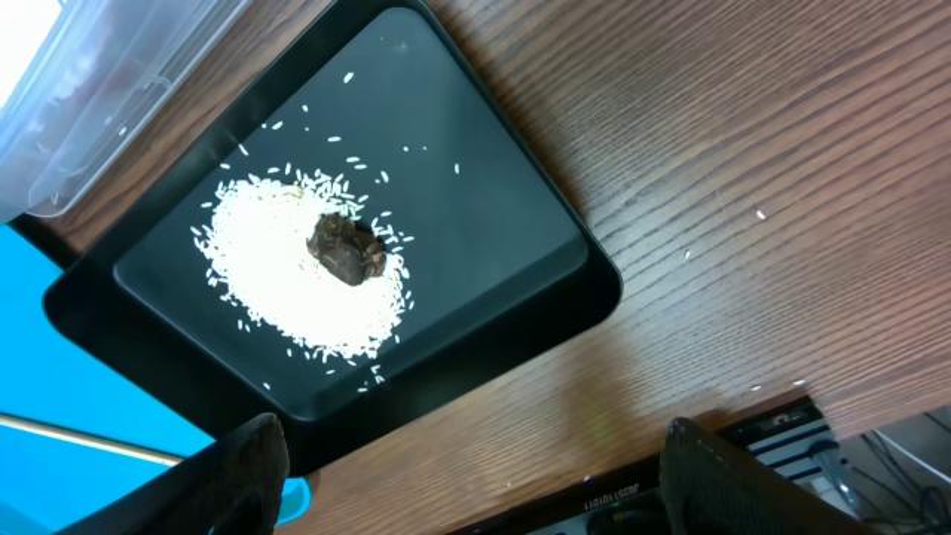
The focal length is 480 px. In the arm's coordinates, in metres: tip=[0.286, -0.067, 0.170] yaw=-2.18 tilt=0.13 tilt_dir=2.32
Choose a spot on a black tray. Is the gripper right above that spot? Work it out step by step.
Black tray: pixel (476, 193)
Spot straight below the gripper: (482, 152)
Offset right in the picture ≈ -0.003 m
Offset up in the picture ≈ -0.023 m
Picture right, in the arm's axes = (cos(yaw), sin(yaw)) = (cos(-2.18), sin(-2.18)) = (-0.572, -0.820)
Picture up, in the arm's axes = (-sin(yaw), cos(yaw)) = (0.820, -0.572)
Move = offset right × picture right + offset up × picture up = -0.003 × (-0.572, -0.820) + (-0.023) × (0.820, -0.572) = (-0.017, 0.016) m
New position = tip + move = (0.286, -0.067) + (-0.017, 0.016) = (0.269, -0.051) m
Length of the move = √((-0.017)² + 0.016²) = 0.023 m
Lined up (within 0.02 m)? 0.023 ≥ 0.02, so no
